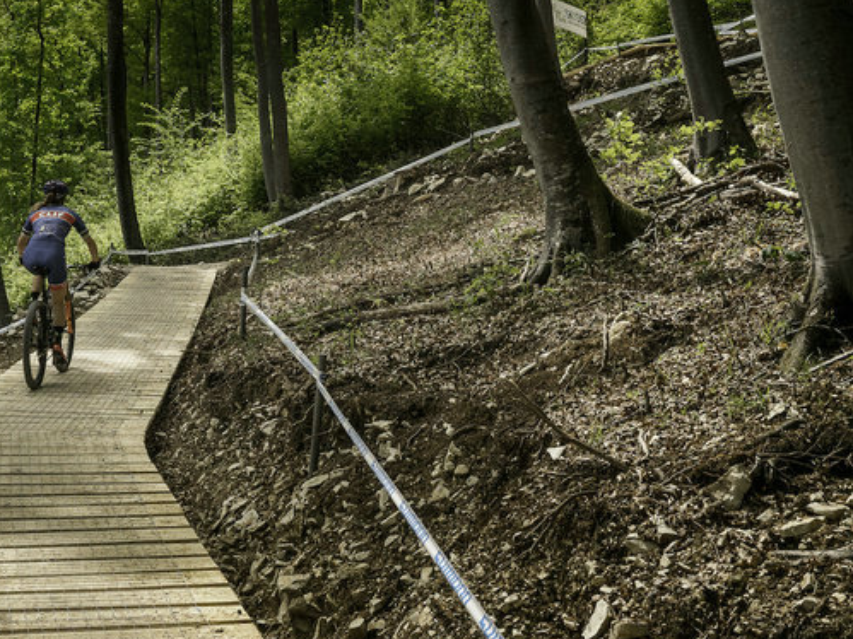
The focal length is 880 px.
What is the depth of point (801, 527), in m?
3.445
